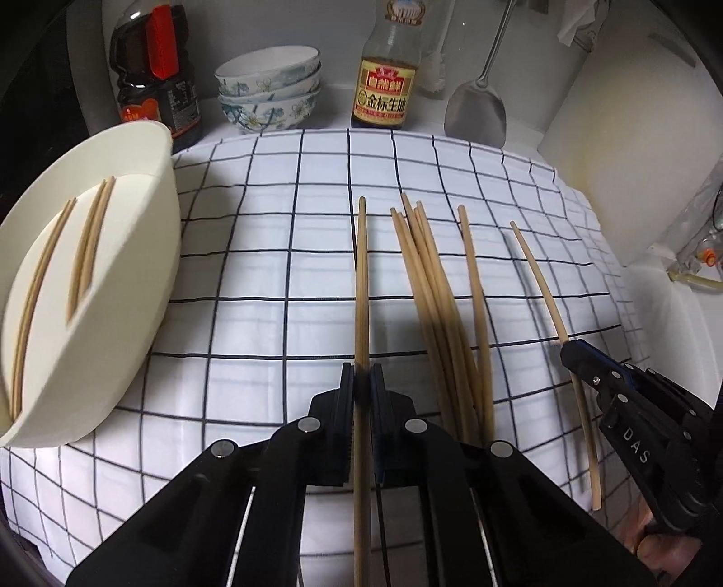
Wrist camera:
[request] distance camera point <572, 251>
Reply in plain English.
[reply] From the lens, point <572, 251> is about 24.4 centimeters away.
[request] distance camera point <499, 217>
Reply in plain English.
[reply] From the lens, point <499, 217> is about 24.9 centimeters away.
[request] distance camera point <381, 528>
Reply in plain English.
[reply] From the lens, point <381, 528> is about 11.3 centimeters away.
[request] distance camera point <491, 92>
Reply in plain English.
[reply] From the lens, point <491, 92> is about 25.4 centimeters away.
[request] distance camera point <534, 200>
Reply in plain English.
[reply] From the lens, point <534, 200> is about 27.6 centimeters away.
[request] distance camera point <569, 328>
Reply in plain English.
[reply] From the lens, point <569, 328> is about 19.5 centimeters away.
